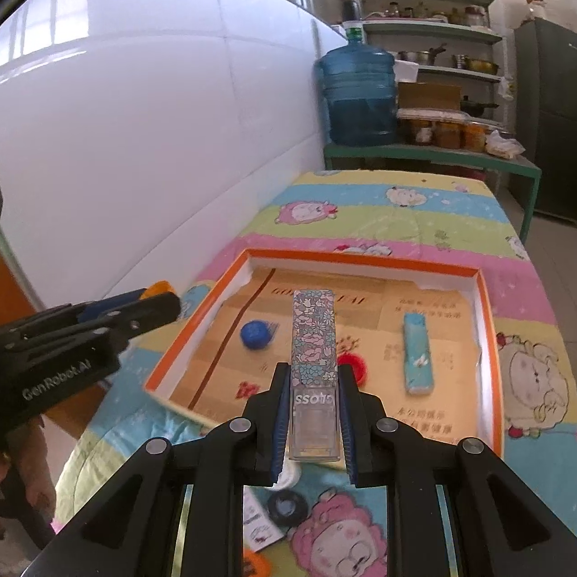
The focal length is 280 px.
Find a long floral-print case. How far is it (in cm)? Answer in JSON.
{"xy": [314, 351], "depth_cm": 11.8}
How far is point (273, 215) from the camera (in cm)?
51.9
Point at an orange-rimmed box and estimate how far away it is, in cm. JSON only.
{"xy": [484, 306], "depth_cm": 24.6}
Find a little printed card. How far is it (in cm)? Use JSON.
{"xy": [261, 530], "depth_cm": 14.2}
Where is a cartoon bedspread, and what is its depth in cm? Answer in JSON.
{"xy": [539, 378], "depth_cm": 20.2}
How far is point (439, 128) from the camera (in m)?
0.797
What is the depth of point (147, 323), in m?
0.133
